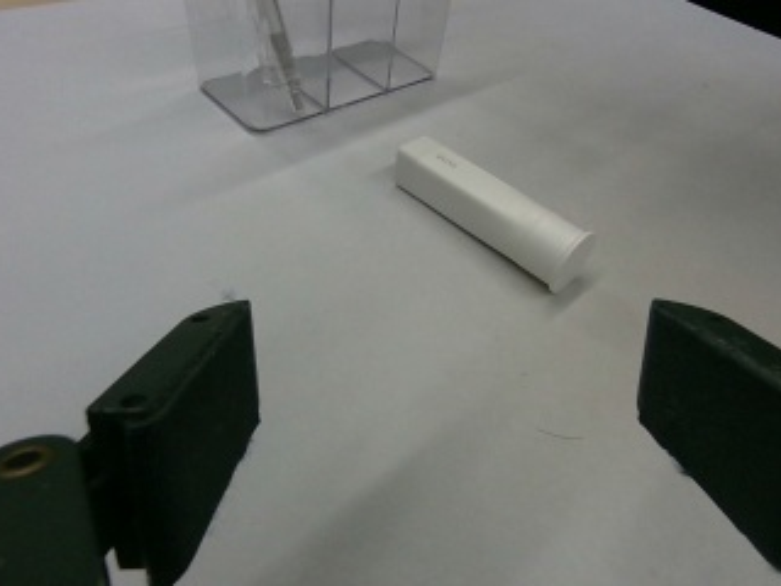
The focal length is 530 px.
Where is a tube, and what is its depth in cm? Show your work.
Position in the image: (494, 211)
Edge pixels: (396, 157), (581, 269)
Size in pixels = sqrt((581 - 396)**2 + (269 - 157)**2) = 216 px
Physical size ~ 9.2 cm
Distance = focal length * physical size / size in pixels = 530 * 9.2 / 216 = 22.6 cm
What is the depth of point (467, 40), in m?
0.366
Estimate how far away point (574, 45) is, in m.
0.385
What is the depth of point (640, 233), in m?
0.243
